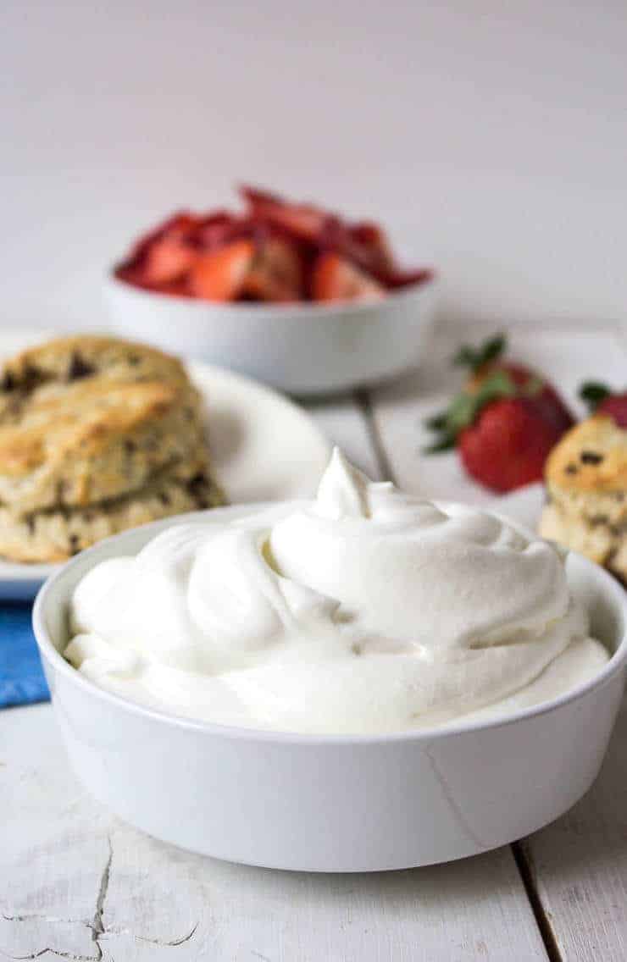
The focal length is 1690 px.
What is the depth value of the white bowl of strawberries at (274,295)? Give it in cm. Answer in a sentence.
The camera is separated from the white bowl of strawberries at (274,295) by 68.2 centimetres.

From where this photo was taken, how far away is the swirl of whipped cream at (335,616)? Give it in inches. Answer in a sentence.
In this image, the depth of the swirl of whipped cream at (335,616) is roughly 16.1 inches.

